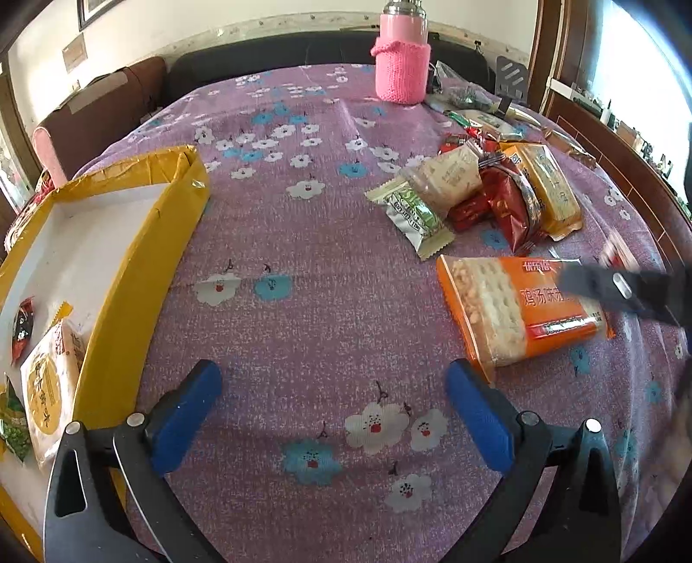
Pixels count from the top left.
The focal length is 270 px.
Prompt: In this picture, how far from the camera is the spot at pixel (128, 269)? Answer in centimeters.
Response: 9.4

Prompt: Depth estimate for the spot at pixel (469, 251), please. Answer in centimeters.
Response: 15.3

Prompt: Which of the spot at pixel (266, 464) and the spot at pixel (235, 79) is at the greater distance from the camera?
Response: spot at pixel (235, 79)

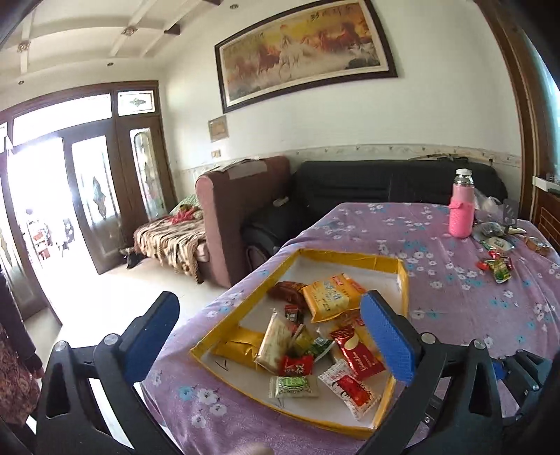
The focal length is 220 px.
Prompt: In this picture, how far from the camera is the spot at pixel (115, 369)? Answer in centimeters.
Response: 4.5

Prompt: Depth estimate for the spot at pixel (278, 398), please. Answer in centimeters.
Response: 18.7

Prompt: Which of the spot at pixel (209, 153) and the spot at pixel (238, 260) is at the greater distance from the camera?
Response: spot at pixel (209, 153)

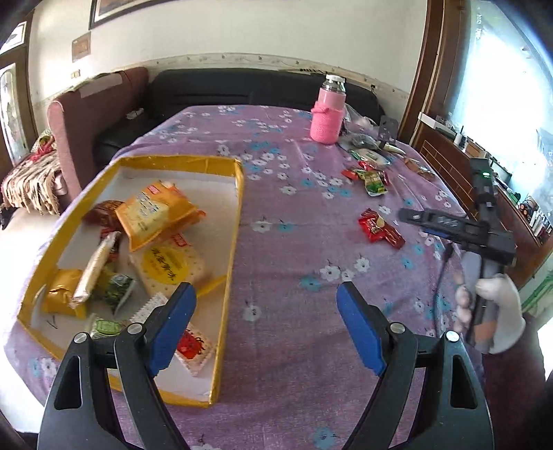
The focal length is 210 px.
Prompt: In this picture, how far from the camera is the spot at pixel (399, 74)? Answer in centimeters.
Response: 125.3

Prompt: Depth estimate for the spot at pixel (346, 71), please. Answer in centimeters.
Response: 131.6

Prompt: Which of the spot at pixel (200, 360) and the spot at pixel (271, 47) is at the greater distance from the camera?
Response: spot at pixel (271, 47)

